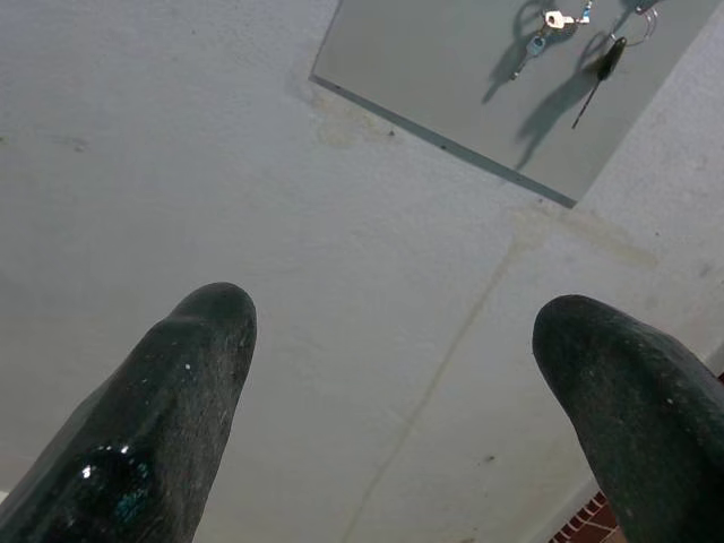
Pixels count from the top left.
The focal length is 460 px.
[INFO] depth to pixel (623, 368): 75 mm
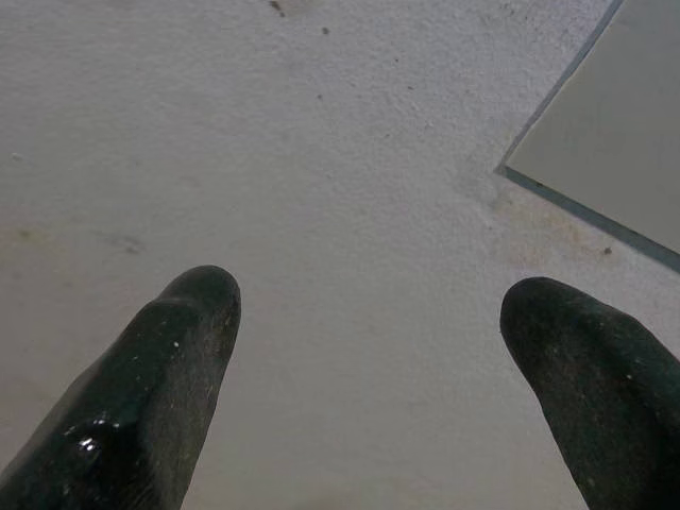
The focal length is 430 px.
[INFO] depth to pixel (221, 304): 86 mm
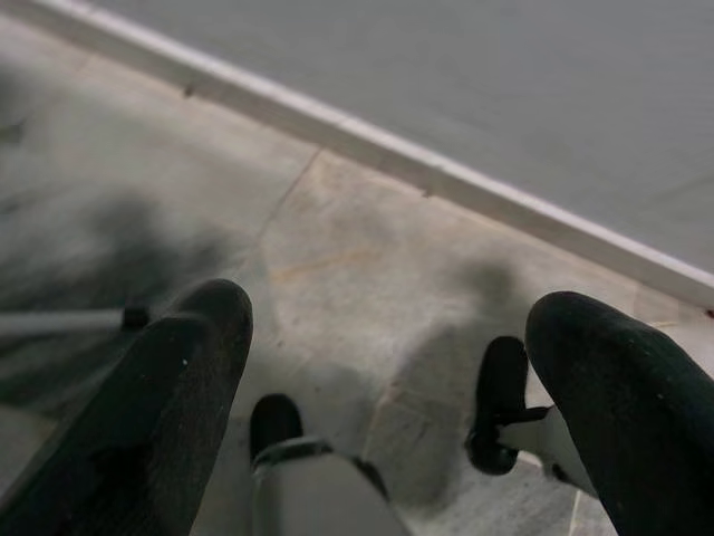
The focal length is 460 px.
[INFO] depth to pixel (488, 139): 532 mm
